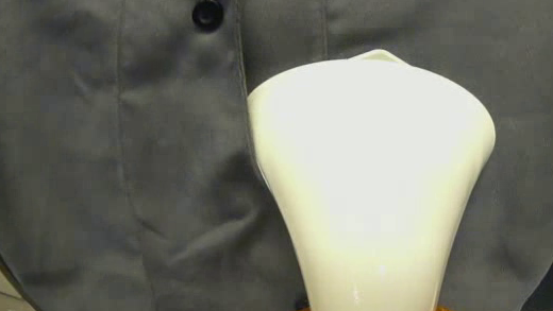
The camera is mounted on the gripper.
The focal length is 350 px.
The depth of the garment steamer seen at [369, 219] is 10.7cm.
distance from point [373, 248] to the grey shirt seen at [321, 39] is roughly 9.3cm
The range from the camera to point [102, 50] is 14.4cm.
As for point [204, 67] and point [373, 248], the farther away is point [204, 67].
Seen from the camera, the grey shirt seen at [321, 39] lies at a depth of 13.2cm.
